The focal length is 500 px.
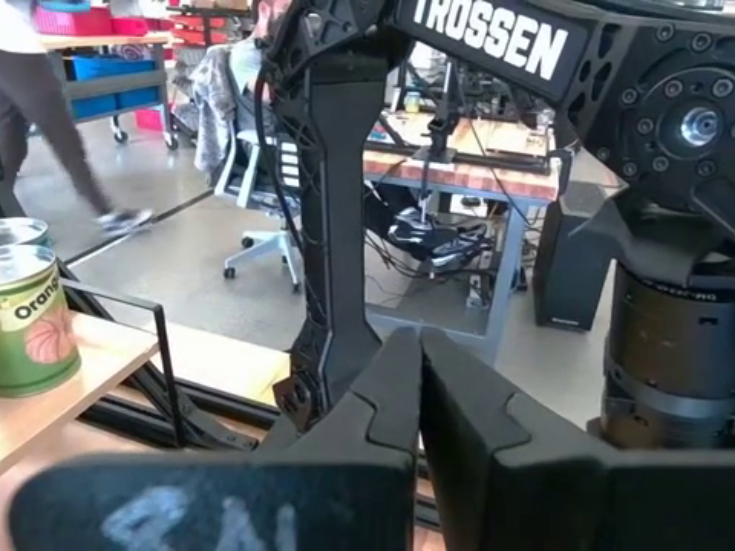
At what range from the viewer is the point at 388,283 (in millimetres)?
2200

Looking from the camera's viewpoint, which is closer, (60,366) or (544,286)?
(60,366)

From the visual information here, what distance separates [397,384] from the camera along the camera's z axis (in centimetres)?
7.6

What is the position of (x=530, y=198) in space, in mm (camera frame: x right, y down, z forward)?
(516, -245, 1551)

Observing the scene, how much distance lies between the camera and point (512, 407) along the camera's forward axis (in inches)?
2.69

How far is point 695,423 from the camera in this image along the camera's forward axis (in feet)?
0.660

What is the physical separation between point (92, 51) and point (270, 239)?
2060 millimetres

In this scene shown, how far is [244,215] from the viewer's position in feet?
11.318

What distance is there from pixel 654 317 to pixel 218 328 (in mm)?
2185

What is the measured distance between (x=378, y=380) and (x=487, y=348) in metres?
1.828

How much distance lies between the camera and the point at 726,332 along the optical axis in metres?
0.181

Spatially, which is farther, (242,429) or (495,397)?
(242,429)

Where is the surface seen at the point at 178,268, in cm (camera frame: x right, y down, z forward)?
(-103.8, -3.9, 270.8)

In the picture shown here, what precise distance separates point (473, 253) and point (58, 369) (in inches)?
78.88

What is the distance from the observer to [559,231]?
2.235m

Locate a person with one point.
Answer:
(28, 92)

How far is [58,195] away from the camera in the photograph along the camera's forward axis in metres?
3.596

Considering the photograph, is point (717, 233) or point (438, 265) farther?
point (438, 265)
